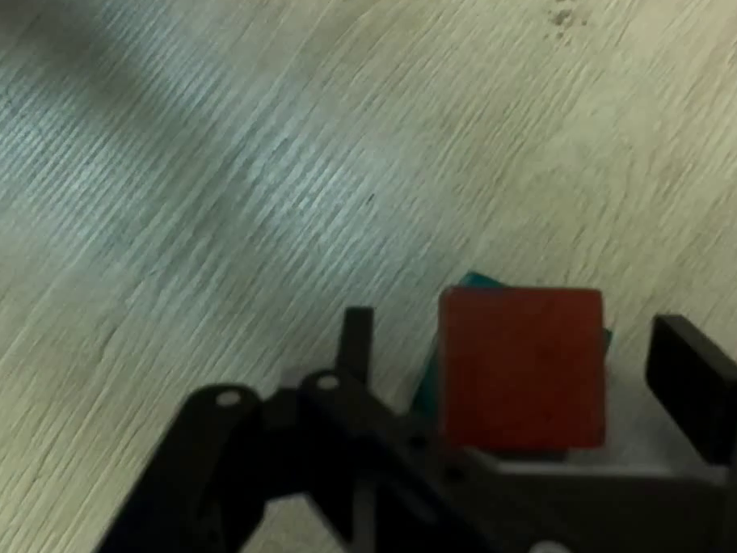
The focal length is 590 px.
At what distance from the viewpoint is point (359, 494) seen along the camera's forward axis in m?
0.099

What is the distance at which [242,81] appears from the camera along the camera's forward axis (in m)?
0.249

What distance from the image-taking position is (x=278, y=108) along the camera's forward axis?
246 mm

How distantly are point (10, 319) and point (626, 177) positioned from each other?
252 millimetres

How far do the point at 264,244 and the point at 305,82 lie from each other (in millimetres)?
70

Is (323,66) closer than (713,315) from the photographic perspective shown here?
No

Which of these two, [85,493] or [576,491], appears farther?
[85,493]

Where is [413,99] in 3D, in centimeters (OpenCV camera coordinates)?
(1.9, -7.2, 24.4)

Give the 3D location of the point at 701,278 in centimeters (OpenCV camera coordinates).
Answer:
(13.0, 0.1, 22.7)

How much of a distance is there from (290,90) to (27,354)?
0.149m

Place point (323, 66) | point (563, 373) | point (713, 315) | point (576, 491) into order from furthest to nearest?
point (323, 66) > point (713, 315) > point (563, 373) > point (576, 491)

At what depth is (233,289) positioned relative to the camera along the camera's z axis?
0.238 metres

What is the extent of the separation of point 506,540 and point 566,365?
12.6cm

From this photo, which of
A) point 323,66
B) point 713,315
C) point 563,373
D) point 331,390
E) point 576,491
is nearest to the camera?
point 576,491

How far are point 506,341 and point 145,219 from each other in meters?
0.151

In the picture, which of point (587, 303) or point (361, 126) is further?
point (361, 126)

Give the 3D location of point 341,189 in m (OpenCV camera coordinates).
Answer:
(-0.011, -0.035, 0.240)

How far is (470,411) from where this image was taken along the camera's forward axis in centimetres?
18.9

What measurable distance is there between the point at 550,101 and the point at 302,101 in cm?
10.1

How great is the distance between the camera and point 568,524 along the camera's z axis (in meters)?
0.085

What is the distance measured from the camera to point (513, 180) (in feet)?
0.776

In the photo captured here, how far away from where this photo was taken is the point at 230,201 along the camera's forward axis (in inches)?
9.54

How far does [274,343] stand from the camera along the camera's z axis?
23.4 centimetres
